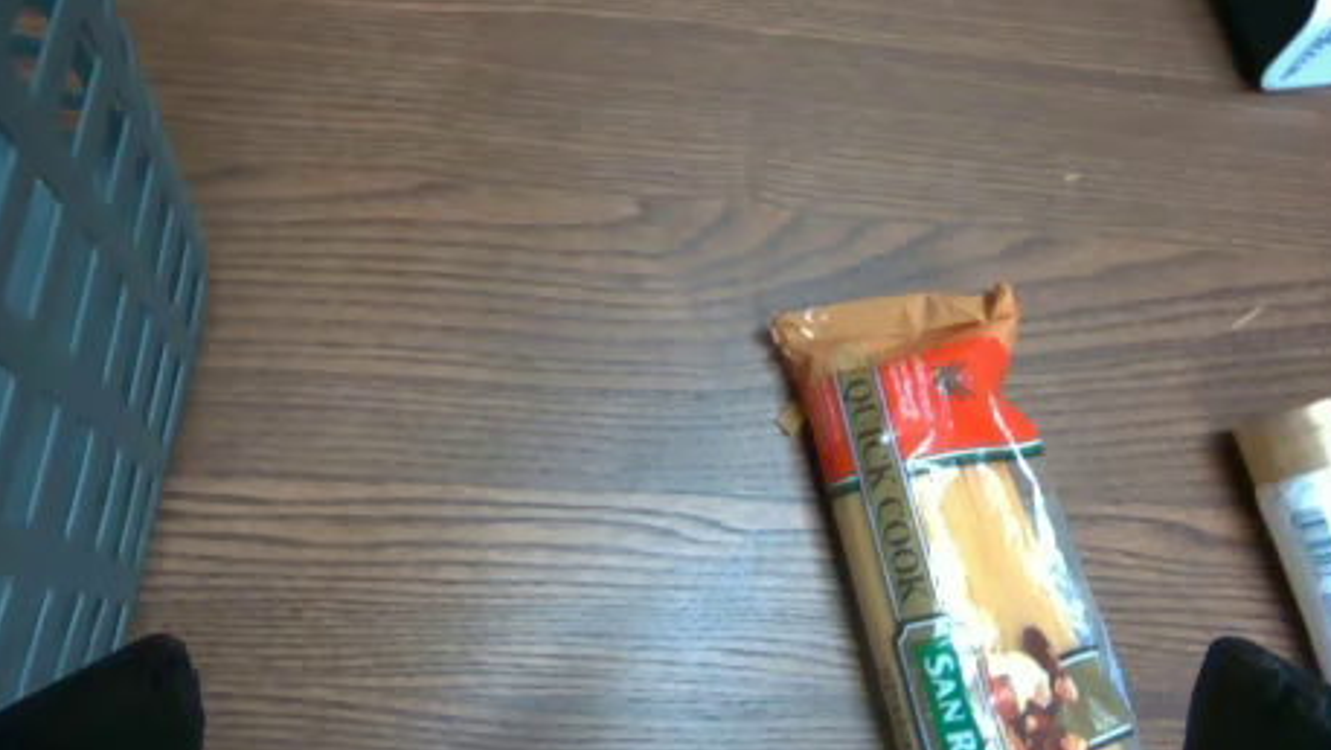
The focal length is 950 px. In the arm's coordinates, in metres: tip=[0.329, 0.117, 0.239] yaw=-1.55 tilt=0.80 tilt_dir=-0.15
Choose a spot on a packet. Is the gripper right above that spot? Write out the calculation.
Packet: pixel (1006, 702)
Spot straight below the gripper: (553, 686)
Gap right in the picture ≈ 0.147 m
Gap up in the picture ≈ -0.004 m
Picture right, in the arm's axes = (cos(yaw), sin(yaw)) = (cos(-1.55), sin(-1.55)) = (0.021, -1.000)
Picture up, in the arm's axes = (-sin(yaw), cos(yaw)) = (1.000, 0.021)
Move = gap right × picture right + gap up × picture up = 0.147 × (0.021, -1.000) + (-0.004) × (1.000, 0.021) = (-0.001, -0.147) m
Goal = tip + move = (0.329, 0.117) + (-0.001, -0.147) = (0.328, -0.030) m
Distance to move = √((-0.001)² + (-0.147)²) = 0.147 m
Lined up (within 0.02 m)? 0.147 ≥ 0.02, so no
